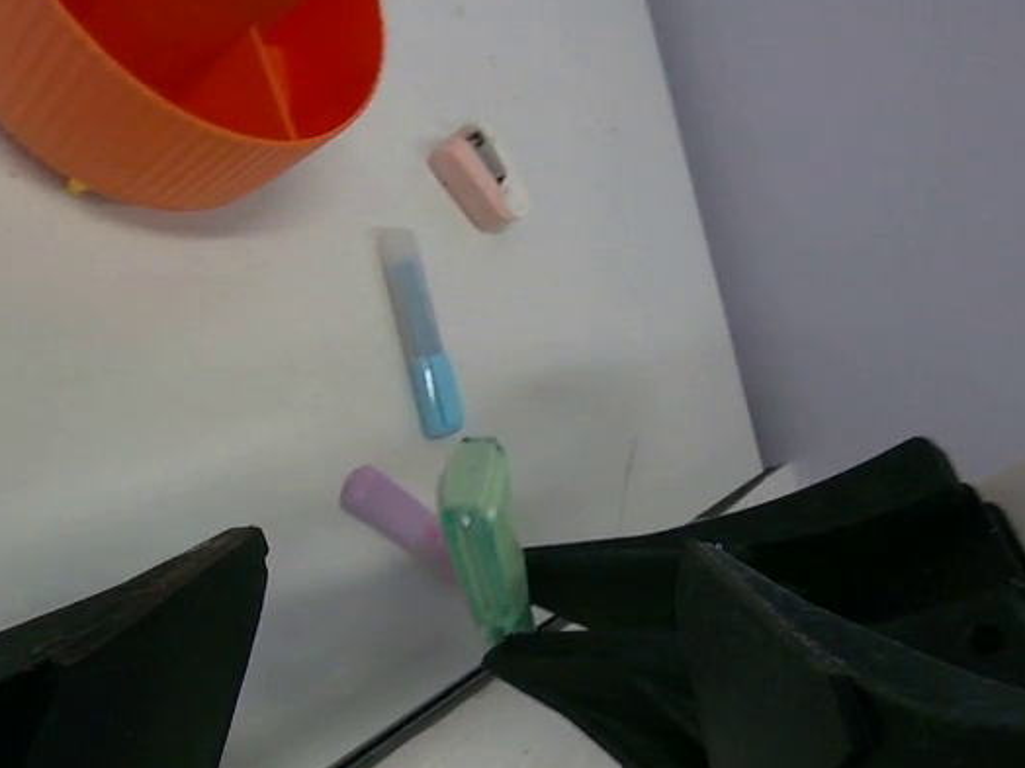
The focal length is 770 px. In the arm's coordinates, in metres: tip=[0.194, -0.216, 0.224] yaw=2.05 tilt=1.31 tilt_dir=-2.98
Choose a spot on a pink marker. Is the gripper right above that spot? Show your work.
Pink marker: at (372, 497)
Where the gripper would land: (59, 610)
Gap right in the picture ≈ 0.137 m
Gap up in the picture ≈ 0.069 m
Picture right, in the arm's axes = (cos(yaw), sin(yaw)) = (cos(2.05), sin(2.05)) = (-0.461, 0.887)
Picture up, in the arm's axes = (-sin(yaw), cos(yaw)) = (-0.887, -0.461)
Move = gap right * picture right + gap up * picture up = 0.137 * (-0.461, 0.887) + 0.069 * (-0.887, -0.461) = (-0.124, 0.090) m
Target = tip + move = (0.194, -0.216) + (-0.124, 0.090) = (0.070, -0.126) m
Distance to move = sqrt((-0.124)^2 + 0.090^2) = 0.153 m
Lined up (within 0.02 m)? 0.153 >= 0.02, so no
